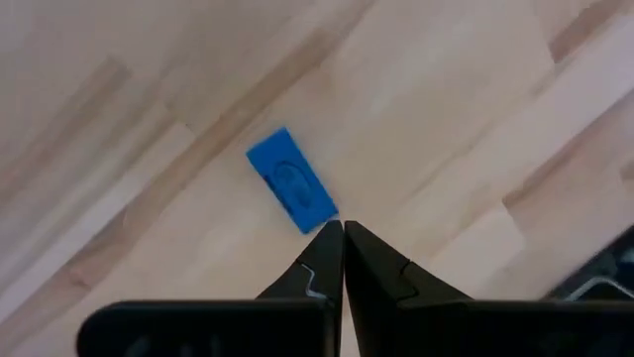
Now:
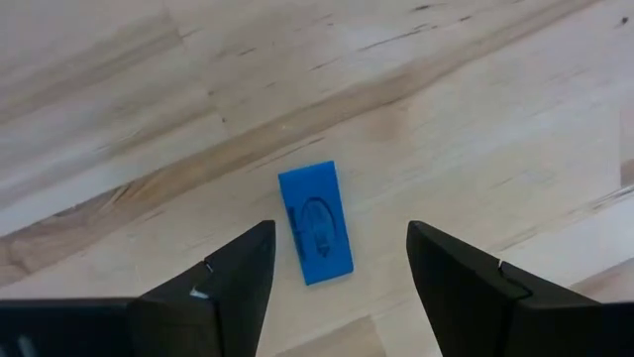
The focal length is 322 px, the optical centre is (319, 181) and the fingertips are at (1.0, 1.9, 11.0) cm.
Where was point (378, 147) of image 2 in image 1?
[321, 103]
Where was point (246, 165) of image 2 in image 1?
[217, 155]
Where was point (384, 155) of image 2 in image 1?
[328, 108]
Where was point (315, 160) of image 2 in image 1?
[270, 130]
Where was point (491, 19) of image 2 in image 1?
out of view
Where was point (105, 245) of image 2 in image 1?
[138, 249]
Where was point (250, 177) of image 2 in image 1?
[224, 162]
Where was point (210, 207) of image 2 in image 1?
[204, 197]
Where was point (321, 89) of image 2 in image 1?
[258, 69]
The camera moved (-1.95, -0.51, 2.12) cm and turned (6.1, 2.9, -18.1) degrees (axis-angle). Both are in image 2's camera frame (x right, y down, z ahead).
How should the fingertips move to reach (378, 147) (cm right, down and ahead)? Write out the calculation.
In image 1: (321, 103)
Lens distortion: small
Corrected for the turn = (321, 103) rotated by (-6.1, -2.9, 18.1) degrees = (323, 140)
Disparity in x = 323 - 378 = -55 px
Pixels from centre = 323 - 319 = 4 px
Depth = (focal length * move right - pixels from centre * move ahead) / disparity = (322 * (-1.95) - 4 * 2.12) / (-55) = (-627.9 - 8.48) / (-55) = -636.38 / (-55) = 11.6 cm
Right of the camera = (x - centre x) * depth / focal length = (378 - 319) * 11.6 / 322 = 2.1 cm
Down from the camera = (y - centre y) * depth / focal length = (147 - 181) * 11.6 / 322 = -1.2 cm
Offset = (right, down, depth) - fingertips = (2.1, -1.2, 11.6) - (1.0, 1.9, 11.0) = (1.1, -3.1, 0.6) cm
Between the fingers? no
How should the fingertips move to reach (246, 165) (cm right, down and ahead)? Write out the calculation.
In image 1: (217, 155)
Lens distortion: small
Corrected for the turn = (217, 155) rotated by (-6.1, -2.9, 18.1) degrees = (208, 155)
Disparity in x = 208 - 246 = -38 px
Pixels from centre = 208 - 319 = -111 px
Depth = (focal length * move right - pixels from centre * move ahead) / disparity = (322 * (-1.95) - (-111) * 2.12) / (-38) = (-627.9 - (-235.32)) / (-38) = -392.58 / (-38) = 10.3 cm
Right of the camera = (x - centre x) * depth / focal length = (246 - 319) * 10.3 / 322 = -2.3 cm
Down from the camera = (y - centre y) * depth / focal length = (165 - 181) * 10.3 / 322 = -0.5 cm
Offset = (right, down, depth) - fingertips = (-2.3, -0.5, 10.3) - (1.0, 1.9, 11.0) = (-3.3, -2.4, -0.7) cm
Between the fingers? no
